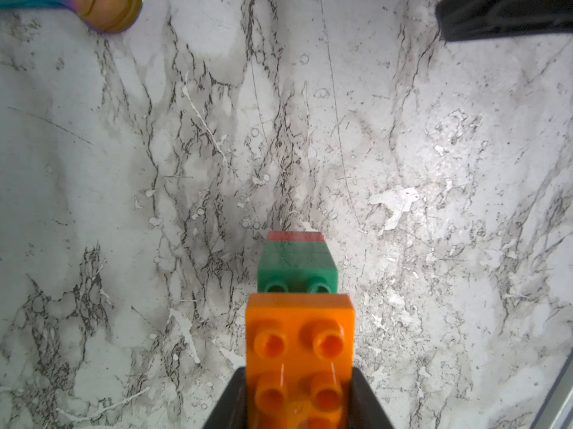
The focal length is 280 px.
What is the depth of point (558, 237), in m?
0.205
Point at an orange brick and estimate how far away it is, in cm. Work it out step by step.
Pixel: (299, 326)
Opposite edges: (246, 379), (350, 379)
Apparent span = 350 - 246 = 104 px
Actual span ≈ 2.8 cm
Distance from the camera = focal length × actual span / apparent span = 280 × 2.8 / 104 = 7.5 cm
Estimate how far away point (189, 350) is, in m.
0.212
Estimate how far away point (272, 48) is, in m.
0.170
